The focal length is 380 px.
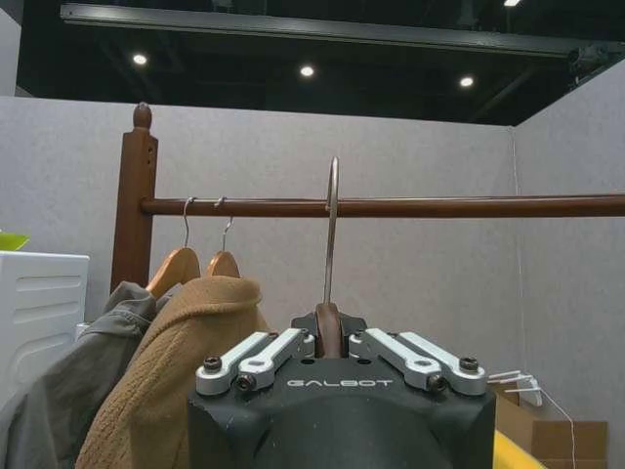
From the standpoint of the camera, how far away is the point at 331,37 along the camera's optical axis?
3.369 metres

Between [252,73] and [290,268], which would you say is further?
[252,73]

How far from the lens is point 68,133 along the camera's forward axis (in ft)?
6.705

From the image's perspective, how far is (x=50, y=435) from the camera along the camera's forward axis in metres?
0.325

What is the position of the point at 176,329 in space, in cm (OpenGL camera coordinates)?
(-12.9, -8.9, -37.1)

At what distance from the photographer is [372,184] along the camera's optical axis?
2128mm

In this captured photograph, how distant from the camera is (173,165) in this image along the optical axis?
2.069 meters

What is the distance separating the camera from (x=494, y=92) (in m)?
4.821

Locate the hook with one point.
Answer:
(332, 235)

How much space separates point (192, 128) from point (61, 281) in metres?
1.010

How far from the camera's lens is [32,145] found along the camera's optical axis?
6.645 ft

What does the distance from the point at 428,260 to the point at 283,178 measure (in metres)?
0.914

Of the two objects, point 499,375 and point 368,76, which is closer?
point 499,375

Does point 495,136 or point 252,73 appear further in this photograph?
point 252,73

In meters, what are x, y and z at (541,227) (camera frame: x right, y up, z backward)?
(1.163, 0.054, -1.894)

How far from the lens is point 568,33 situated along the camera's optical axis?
372.4cm

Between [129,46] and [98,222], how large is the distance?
120.63 inches

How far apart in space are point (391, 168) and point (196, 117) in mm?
1112
